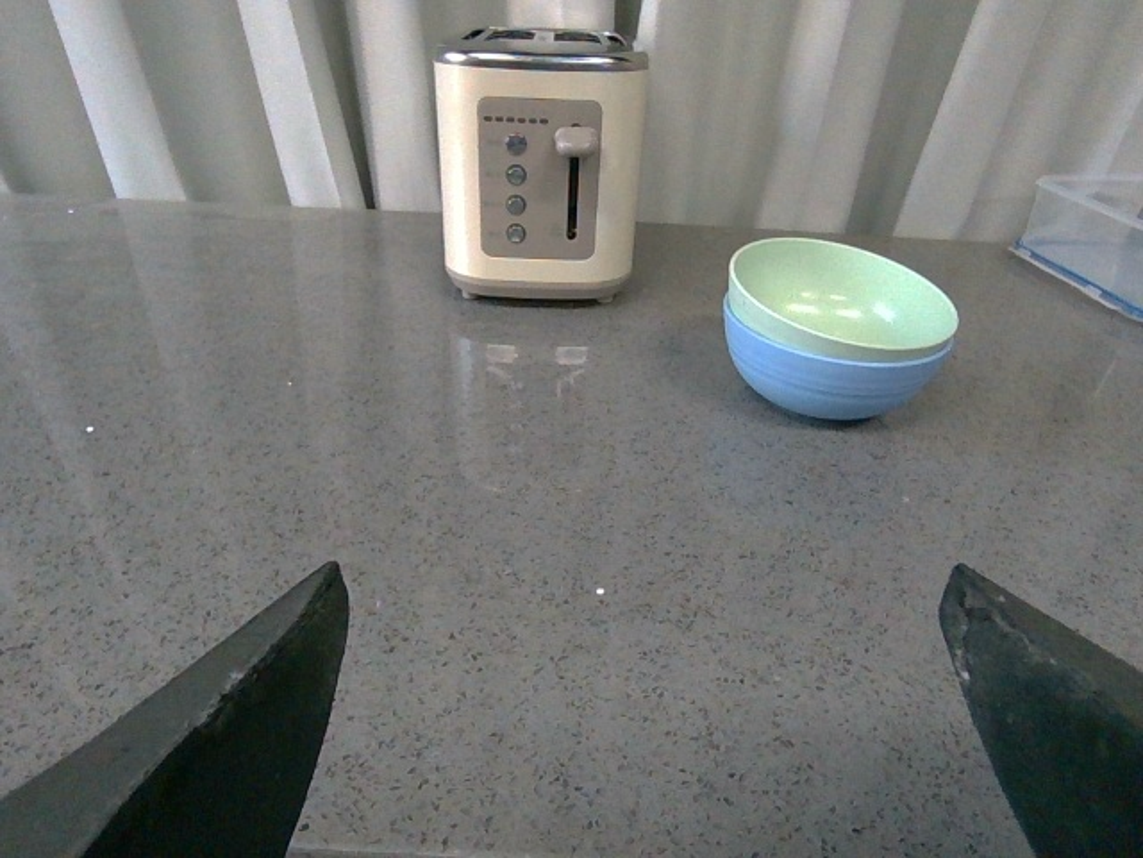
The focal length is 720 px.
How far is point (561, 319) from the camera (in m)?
0.552
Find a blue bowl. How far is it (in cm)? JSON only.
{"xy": [831, 376], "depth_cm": 38.9}
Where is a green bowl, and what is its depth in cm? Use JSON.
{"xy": [840, 297], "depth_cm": 48.6}
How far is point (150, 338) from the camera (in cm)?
50.1
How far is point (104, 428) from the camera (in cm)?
40.2
